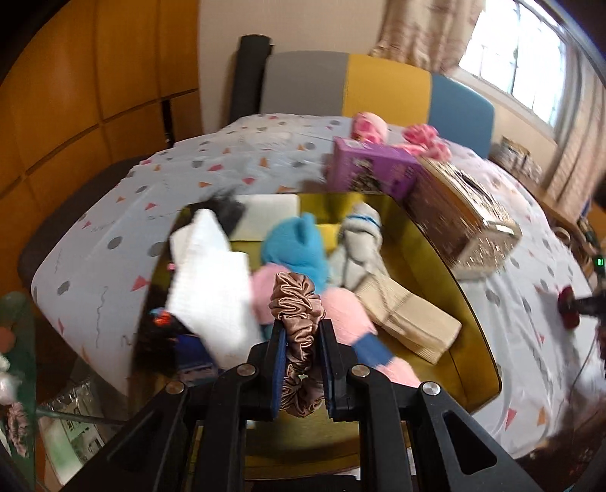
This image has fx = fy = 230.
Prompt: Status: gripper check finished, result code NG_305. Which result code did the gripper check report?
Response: NG_305

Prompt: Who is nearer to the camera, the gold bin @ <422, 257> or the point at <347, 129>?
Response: The gold bin @ <422, 257>

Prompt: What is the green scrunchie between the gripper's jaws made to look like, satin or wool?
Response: The scrunchie between the jaws is bronze rather than green, and it looks like satin.

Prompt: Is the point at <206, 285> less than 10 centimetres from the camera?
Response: No

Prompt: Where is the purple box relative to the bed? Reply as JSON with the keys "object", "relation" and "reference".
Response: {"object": "purple box", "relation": "on", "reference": "bed"}

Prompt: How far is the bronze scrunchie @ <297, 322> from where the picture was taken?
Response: Approximately 11.1 centimetres

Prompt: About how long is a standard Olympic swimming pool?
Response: 50 metres

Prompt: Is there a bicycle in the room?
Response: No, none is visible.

